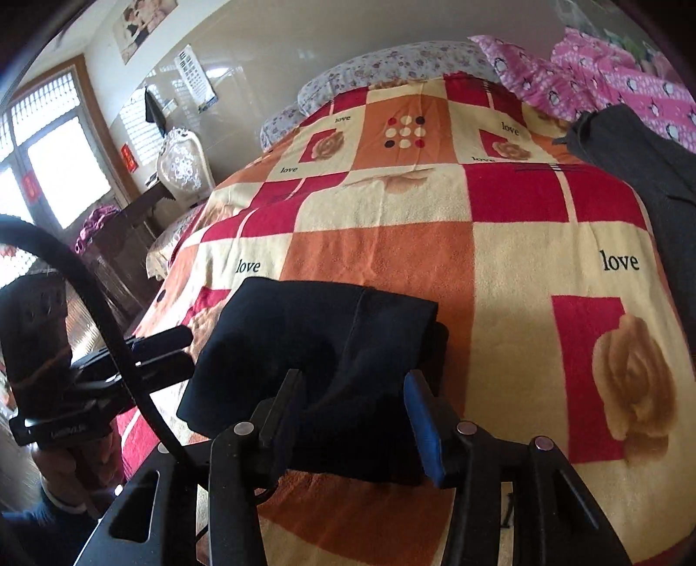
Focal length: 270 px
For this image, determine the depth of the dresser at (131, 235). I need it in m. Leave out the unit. 1.830
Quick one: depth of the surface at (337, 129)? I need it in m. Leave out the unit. 0.707
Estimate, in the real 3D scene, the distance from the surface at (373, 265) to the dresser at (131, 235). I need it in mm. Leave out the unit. 2659
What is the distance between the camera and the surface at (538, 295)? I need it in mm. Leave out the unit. 213
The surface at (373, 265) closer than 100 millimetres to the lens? No
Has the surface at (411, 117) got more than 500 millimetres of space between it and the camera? Yes
